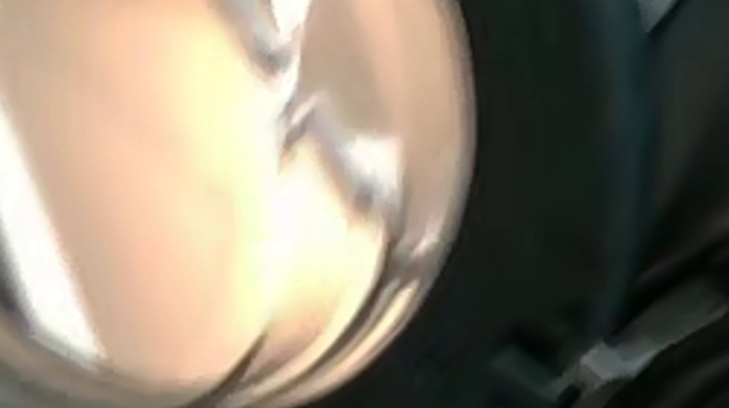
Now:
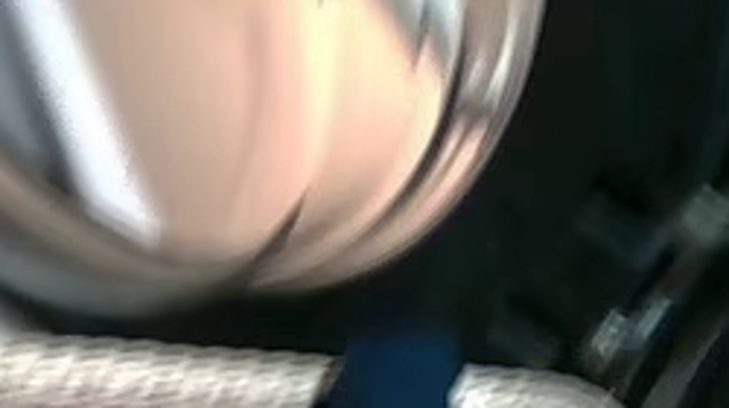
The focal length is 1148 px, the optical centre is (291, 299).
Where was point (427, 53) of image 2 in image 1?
[368, 221]
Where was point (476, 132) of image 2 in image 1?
[408, 287]
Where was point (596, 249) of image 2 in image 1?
[507, 389]
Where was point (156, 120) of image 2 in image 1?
[125, 269]
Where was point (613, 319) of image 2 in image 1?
out of view
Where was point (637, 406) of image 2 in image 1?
out of view
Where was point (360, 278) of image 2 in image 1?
out of view
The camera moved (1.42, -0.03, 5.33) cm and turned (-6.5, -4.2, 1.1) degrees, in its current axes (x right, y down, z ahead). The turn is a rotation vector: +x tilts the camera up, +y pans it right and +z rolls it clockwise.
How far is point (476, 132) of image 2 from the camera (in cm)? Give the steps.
Same point in image 1: (408, 287)
Lens distortion: small
Without the rotation = (408, 287) rotated by (6.5, 4.2, -1.1) degrees = (494, 152)
Parallax in y = 152 - 132 = 20 px
Pixels from centre = 152 - 299 = -147 px
Depth = (focal length * move down - pixels from centre * move ahead) / parallax = (1148 * (-0.03) - (-147) * 5.33) / 20 = (-34.44 - (-783.51)) / 20 = 749.07 / 20 = 37.5 cm
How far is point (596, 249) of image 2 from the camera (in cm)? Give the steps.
Same point in image 1: (507, 389)
Lens distortion: small
Without the rotation = (507, 389) rotated by (6.5, 4.2, -1.1) degrees = (595, 254)
Parallax in y = 254 - 249 = 5 px, too small to triangulate
Depth by eye ~ 38.9 cm
